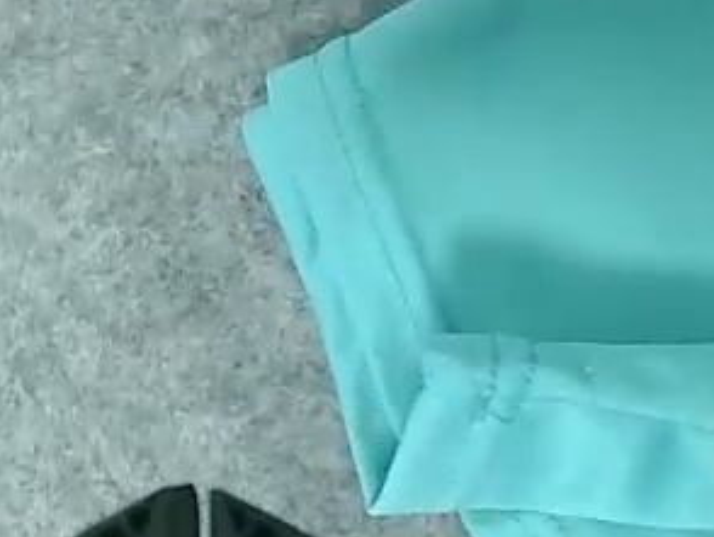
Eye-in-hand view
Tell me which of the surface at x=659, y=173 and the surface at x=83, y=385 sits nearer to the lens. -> Of the surface at x=659, y=173 and the surface at x=83, y=385, the shallower in depth is the surface at x=659, y=173.
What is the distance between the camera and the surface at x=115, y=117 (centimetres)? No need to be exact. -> Looking through the camera, the surface at x=115, y=117 is about 22 cm away.
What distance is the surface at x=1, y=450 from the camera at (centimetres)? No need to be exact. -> Relative to the camera, the surface at x=1, y=450 sits at a depth of 23 cm.
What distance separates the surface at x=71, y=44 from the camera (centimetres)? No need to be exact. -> From where the picture was taken, the surface at x=71, y=44 is about 22 cm away.
